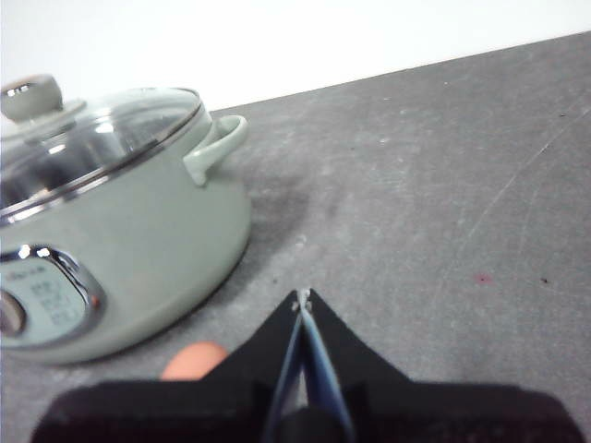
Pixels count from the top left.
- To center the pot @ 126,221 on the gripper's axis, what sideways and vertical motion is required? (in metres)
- Left 0.115 m / down 0.027 m
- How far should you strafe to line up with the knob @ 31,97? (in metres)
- Left 0.198 m
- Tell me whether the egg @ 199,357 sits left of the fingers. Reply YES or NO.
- YES
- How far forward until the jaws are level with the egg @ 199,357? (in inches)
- 3.6 in
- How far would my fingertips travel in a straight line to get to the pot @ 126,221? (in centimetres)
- 18.3 cm
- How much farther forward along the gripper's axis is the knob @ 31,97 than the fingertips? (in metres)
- 0.203 m
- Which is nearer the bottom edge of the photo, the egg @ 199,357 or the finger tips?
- The egg @ 199,357
